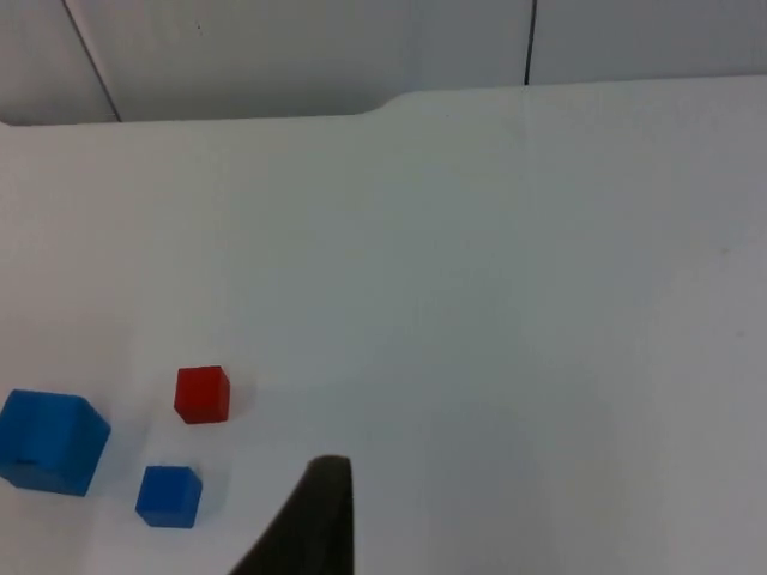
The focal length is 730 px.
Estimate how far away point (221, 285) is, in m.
0.576
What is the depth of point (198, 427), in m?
0.506
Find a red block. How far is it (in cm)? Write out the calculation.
Pixel: (200, 401)
Opposite edges: (201, 367), (201, 422)
Size in pixels = 422 - 367 = 55 px
True size ≈ 3.8 cm
Depth = focal length * true size / size in pixels = 730 * 3.8 / 55 = 50.4 cm
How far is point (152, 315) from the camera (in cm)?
56.4
